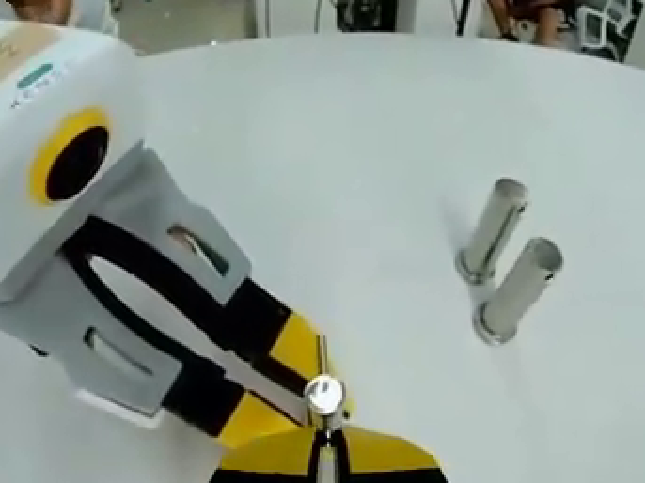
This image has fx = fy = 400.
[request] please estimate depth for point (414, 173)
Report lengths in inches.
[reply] About 11.1 in
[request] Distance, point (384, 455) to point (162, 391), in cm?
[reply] About 7.2 cm
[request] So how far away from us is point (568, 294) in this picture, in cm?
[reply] About 21.8 cm
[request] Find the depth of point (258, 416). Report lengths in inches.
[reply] About 4.9 in
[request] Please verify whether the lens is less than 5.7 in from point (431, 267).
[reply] No
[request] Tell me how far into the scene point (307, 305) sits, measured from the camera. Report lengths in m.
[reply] About 0.210 m
